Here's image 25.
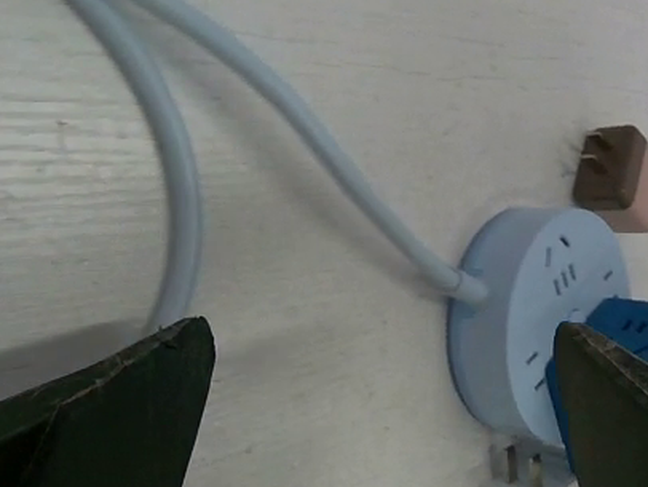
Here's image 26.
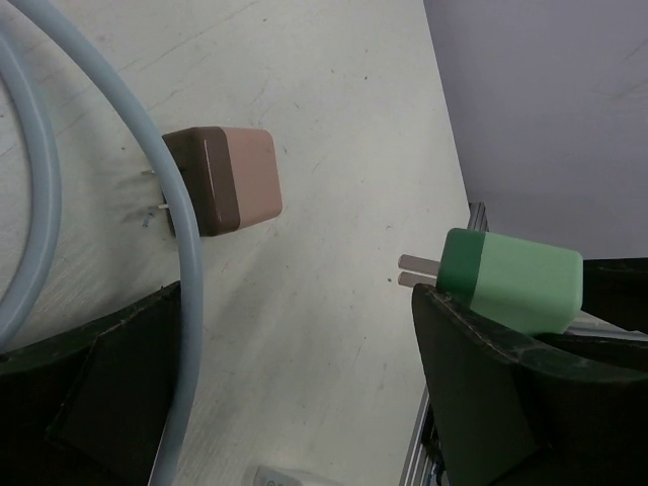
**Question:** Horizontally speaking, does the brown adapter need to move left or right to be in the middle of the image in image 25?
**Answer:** left

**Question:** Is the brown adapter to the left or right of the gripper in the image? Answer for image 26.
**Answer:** left

